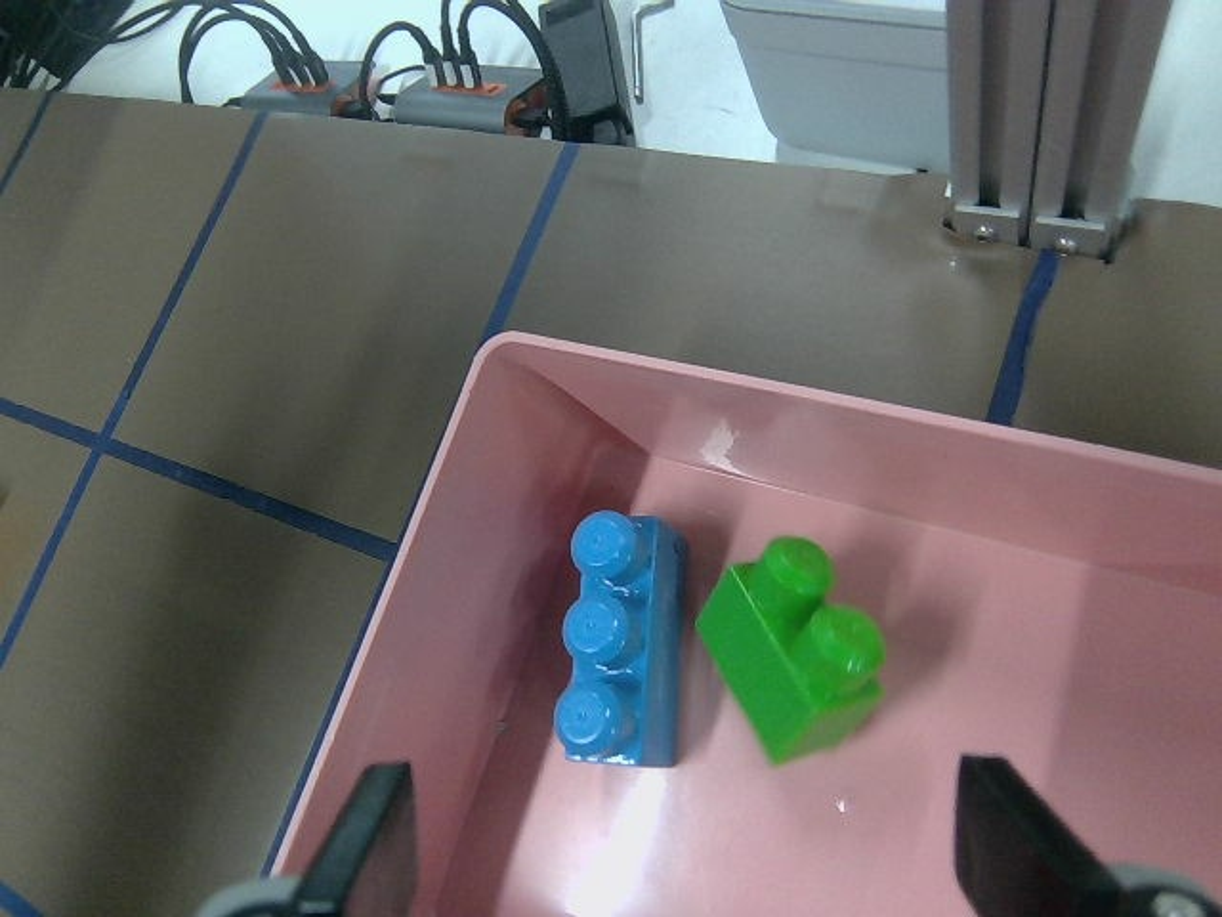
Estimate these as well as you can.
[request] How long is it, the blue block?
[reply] 91 mm, roughly.
